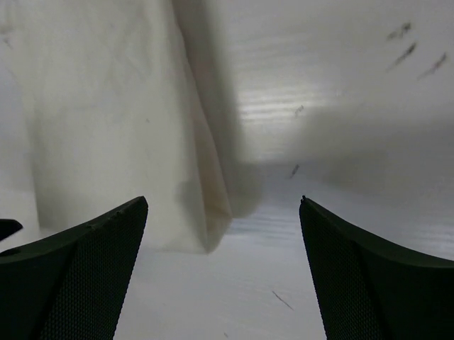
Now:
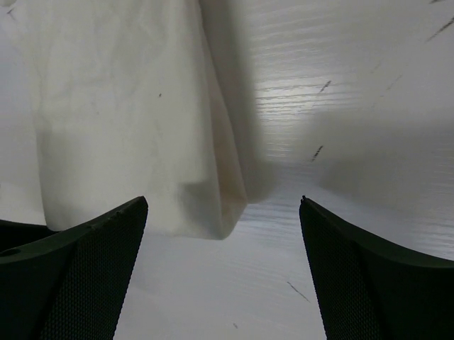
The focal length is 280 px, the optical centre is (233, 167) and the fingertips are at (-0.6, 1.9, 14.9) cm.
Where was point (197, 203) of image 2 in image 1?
[185, 220]
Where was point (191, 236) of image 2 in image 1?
[180, 250]
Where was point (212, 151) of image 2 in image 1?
[196, 171]
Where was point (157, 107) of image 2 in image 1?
[145, 130]
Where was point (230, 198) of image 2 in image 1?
[216, 214]
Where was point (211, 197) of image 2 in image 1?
[197, 213]
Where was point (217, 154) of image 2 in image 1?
[201, 174]
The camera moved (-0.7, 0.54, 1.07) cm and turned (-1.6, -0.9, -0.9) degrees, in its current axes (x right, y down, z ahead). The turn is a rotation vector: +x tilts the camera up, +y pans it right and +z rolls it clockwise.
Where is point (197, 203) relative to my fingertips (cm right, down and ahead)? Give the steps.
Match in image 1: (185, 220)
Lens distortion: small
With the camera's turn undone = (185, 220) rotated by (1.6, 0.9, 0.9) degrees = (189, 211)
Shift in x = 189 - 197 = -8 px, too small to triangulate
Estimated depth: about 16.2 cm
Right of the camera = (x - centre x) * depth / focal length = (197 - 233) * 16.2 / 280 = -2.1 cm
Down from the camera = (y - centre y) * depth / focal length = (203 - 167) * 16.2 / 280 = 2.1 cm
From the fingertips = (right, down, depth) - fingertips = (-2.1, 2.1, 16.2) - (-0.6, 1.9, 14.9) = (-1.5, 0.2, 1.3) cm
Between the fingers? maybe
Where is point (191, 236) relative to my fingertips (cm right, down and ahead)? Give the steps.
Match in image 1: (180, 250)
Lens distortion: small
With the camera's turn undone = (180, 250) rotated by (1.6, 0.9, 0.9) degrees = (184, 241)
Shift in x = 184 - 191 = -7 px, too small to triangulate
Estimated depth: about 17.0 cm
Right of the camera = (x - centre x) * depth / focal length = (191 - 233) * 17.0 / 280 = -2.5 cm
Down from the camera = (y - centre y) * depth / focal length = (236 - 167) * 17.0 / 280 = 4.2 cm
From the fingertips = (right, down, depth) - fingertips = (-2.5, 4.2, 17.0) - (-0.6, 1.9, 14.9) = (-1.9, 2.3, 2.1) cm
Between the fingers? no
